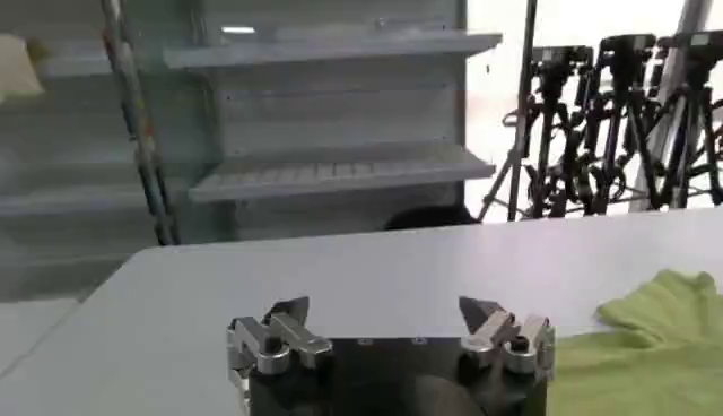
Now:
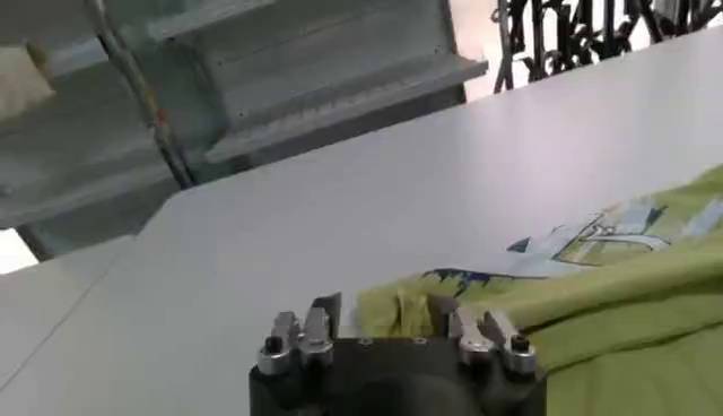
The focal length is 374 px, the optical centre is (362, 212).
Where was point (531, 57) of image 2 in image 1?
[534, 167]
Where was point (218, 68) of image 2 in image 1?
[225, 103]
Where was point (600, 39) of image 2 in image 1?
[599, 165]
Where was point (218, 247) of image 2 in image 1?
[176, 357]
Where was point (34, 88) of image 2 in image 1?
[23, 83]
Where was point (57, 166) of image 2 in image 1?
[20, 160]
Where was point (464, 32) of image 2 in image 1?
[474, 129]
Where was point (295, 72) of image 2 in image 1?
[302, 126]
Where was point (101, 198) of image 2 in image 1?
[58, 210]
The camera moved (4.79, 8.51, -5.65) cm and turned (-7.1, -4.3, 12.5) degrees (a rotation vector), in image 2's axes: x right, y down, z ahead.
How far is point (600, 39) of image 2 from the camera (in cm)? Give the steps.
In image 1: (599, 165)
Lens distortion: small
With the camera's turn undone = (599, 165) rotated by (7.1, 4.3, -12.5) degrees = (626, 55)
Disparity in x = 626 - 600 = 26 px
Pixels from centre = 626 - 362 = 264 px
Depth = (focal length * move right - pixels from centre * move ahead) / disparity = (374 * 4.79 - 264 * (-5.65)) / 26 = (1791.46 - (-1491.6)) / 26 = 3283.06 / 26 = 126.3 cm
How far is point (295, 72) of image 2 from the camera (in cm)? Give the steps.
In image 1: (302, 126)
Lens distortion: small
With the camera's turn undone = (302, 126) rotated by (7.1, 4.3, -12.5) degrees = (306, 90)
Disparity in y = 90 - 72 = 18 px
Pixels from centre = 90 - 212 = -122 px
Depth = (focal length * move down - pixels from centre * move ahead) / disparity = (374 * 8.51 - (-122) * (-5.65)) / 18 = (3182.74 - 689.3) / 18 = 2493.44 / 18 = 138.5 cm
